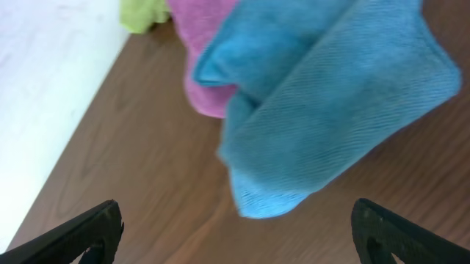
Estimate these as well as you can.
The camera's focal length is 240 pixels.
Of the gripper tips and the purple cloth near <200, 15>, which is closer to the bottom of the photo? The gripper tips.
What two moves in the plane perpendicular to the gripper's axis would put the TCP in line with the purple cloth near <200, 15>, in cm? Left: 3.4 centimeters, up: 7.8 centimeters.
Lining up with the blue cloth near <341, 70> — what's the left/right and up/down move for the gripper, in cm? Right: 7.0 centimeters, up: 4.3 centimeters.
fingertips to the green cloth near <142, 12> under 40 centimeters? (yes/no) Yes.
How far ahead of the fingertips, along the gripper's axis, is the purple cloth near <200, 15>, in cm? Around 19.4 centimeters.
